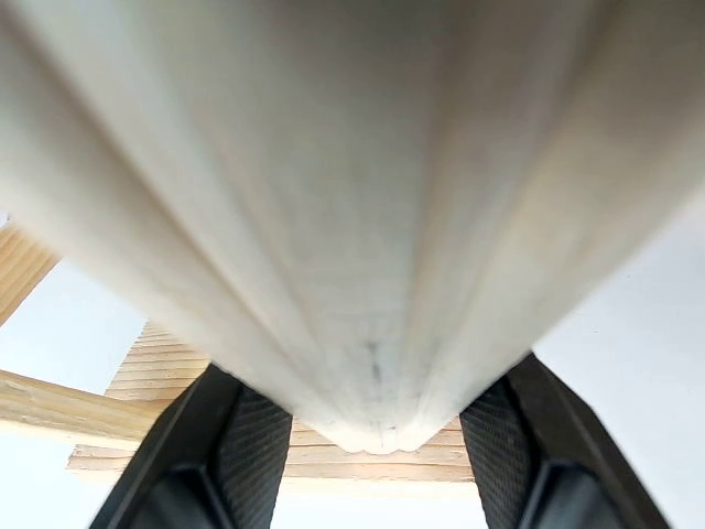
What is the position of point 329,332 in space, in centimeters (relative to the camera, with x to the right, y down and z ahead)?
(-0.5, 0.8, 5.4)

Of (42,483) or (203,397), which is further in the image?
(42,483)

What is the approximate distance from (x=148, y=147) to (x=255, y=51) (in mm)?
16

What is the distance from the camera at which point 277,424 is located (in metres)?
0.07

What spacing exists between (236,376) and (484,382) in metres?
0.05

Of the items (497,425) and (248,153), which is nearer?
(248,153)

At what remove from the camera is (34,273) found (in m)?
0.17

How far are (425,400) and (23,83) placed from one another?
0.249 feet

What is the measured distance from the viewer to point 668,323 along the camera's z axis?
0.20m

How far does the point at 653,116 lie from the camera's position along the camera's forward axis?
0.119 ft

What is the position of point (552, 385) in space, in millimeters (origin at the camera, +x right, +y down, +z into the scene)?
(35, 18, 62)

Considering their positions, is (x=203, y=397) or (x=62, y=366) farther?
(x=62, y=366)

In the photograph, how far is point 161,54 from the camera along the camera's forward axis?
31 millimetres

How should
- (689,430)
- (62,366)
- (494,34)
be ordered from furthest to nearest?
(62,366) → (689,430) → (494,34)

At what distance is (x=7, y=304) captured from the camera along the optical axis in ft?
0.51

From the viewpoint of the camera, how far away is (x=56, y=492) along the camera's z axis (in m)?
0.20

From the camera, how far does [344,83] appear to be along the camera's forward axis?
31 millimetres

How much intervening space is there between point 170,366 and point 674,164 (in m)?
0.24

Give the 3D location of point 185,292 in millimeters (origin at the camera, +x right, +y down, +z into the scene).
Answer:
(-26, 1, 50)

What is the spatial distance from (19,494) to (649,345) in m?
0.39

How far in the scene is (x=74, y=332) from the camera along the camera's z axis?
10.96 inches

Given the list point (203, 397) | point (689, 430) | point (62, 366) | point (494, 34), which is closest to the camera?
point (494, 34)
